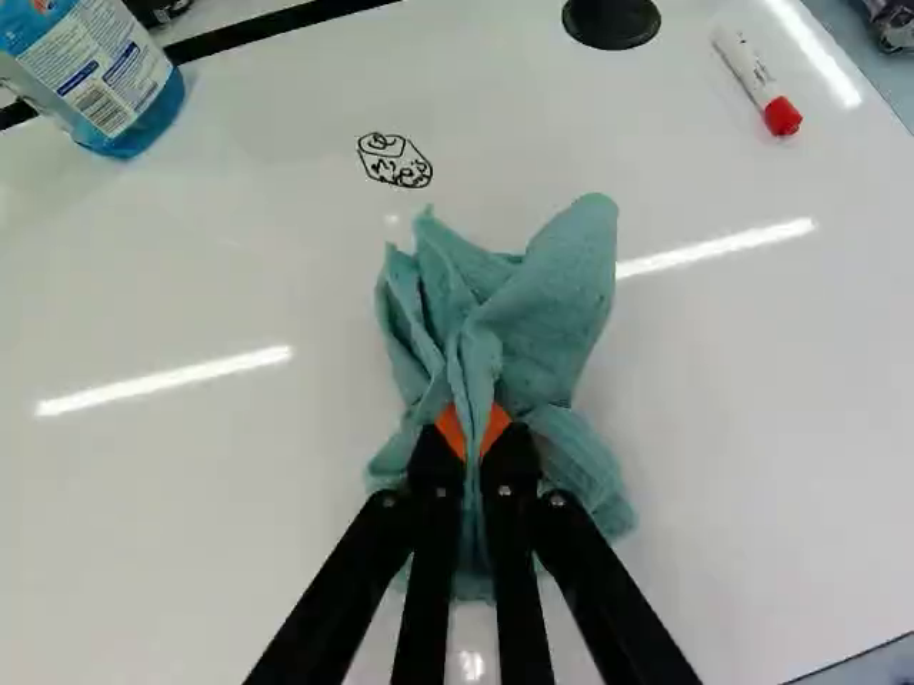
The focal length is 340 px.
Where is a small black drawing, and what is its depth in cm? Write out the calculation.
Position in the image: (396, 161)
Edge pixels: (359, 156), (429, 165)
Size in the image = √((429 − 359)² + (165 − 156)²) = 71 px
Physical size ≈ 6.2 cm
Depth = focal length × physical size ÷ size in the image = 340 × 6.2 ÷ 71 = 29.7 cm
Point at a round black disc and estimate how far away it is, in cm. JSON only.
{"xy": [611, 22], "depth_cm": 30.4}
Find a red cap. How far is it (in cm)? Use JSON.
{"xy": [781, 117], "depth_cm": 25.2}
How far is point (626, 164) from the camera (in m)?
0.265
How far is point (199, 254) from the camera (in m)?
0.269
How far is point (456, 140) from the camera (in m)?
0.282
